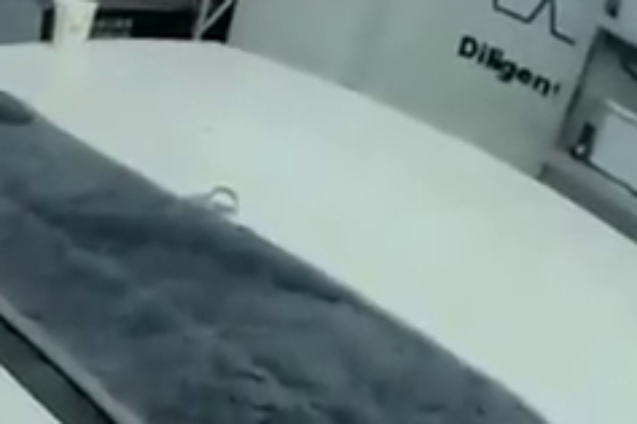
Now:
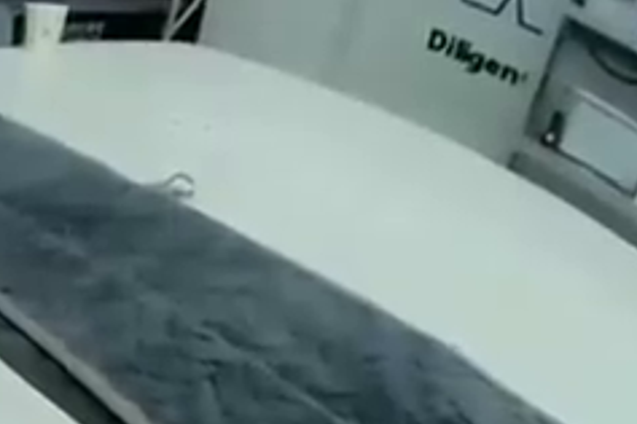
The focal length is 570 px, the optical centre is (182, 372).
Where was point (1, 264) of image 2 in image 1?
[31, 286]
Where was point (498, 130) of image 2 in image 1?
[529, 141]
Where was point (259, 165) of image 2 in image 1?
[300, 177]
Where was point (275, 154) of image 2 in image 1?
[316, 166]
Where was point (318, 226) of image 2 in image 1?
[364, 247]
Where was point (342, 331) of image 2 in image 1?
[395, 369]
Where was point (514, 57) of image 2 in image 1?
[547, 67]
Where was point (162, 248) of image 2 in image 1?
[204, 270]
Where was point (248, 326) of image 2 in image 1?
[298, 363]
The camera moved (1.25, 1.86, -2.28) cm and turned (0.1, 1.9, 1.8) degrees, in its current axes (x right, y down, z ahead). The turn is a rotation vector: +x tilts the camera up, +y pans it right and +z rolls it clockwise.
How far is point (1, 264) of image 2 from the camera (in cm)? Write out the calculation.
Same point in image 1: (31, 286)
Lens distortion: too large to triangulate
Depth ≈ 28.6 cm
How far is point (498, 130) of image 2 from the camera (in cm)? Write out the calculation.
Same point in image 1: (529, 141)
Lens distortion: too large to triangulate
Depth ≈ 212.6 cm
